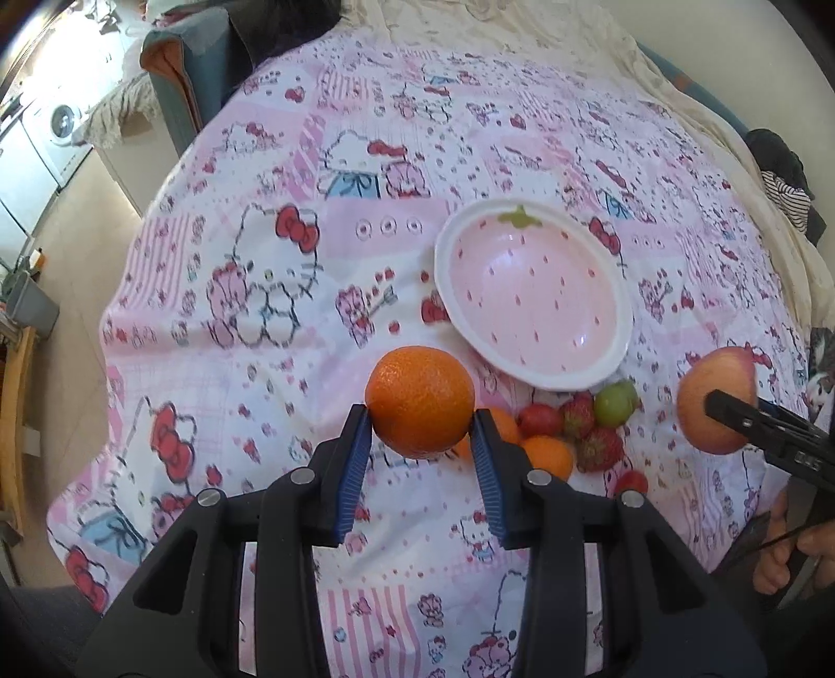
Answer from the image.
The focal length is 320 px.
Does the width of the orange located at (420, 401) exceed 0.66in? Yes
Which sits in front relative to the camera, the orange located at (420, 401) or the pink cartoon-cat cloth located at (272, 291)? The orange is nearer the lens.
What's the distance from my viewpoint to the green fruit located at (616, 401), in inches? Its depth is about 8.1in.
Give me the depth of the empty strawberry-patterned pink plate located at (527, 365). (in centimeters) Estimated at 24.3cm.
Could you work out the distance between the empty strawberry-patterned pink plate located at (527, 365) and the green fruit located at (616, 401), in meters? Somewhere around 0.078m.
